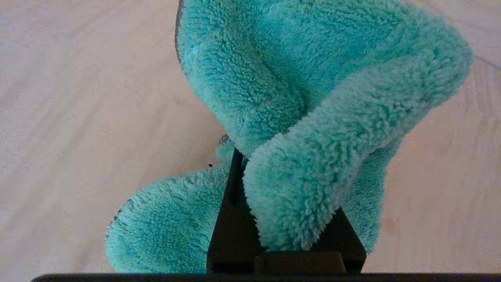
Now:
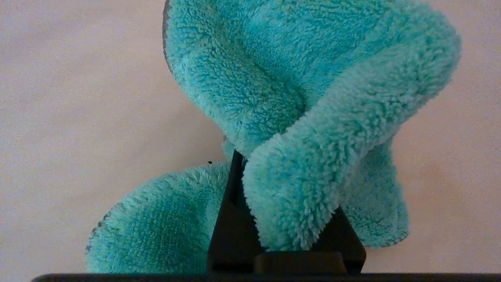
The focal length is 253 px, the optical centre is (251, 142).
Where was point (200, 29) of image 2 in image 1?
moved
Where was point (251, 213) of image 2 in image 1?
on the gripper
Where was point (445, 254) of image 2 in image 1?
out of view
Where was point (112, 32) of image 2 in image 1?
out of view
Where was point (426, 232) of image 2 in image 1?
out of view
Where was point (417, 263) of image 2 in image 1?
out of view
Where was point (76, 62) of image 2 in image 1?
out of view
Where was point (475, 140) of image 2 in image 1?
out of view
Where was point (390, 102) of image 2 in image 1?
moved
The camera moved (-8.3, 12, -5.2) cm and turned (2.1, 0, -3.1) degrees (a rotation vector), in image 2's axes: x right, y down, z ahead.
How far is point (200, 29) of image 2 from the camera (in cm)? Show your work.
In image 1: it moved, so can't triangulate
Depth by eye ≈ 8.9 cm
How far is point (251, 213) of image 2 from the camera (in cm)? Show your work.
In image 1: it moves with the camera, so can't triangulate
Depth by eye ≈ 7.4 cm
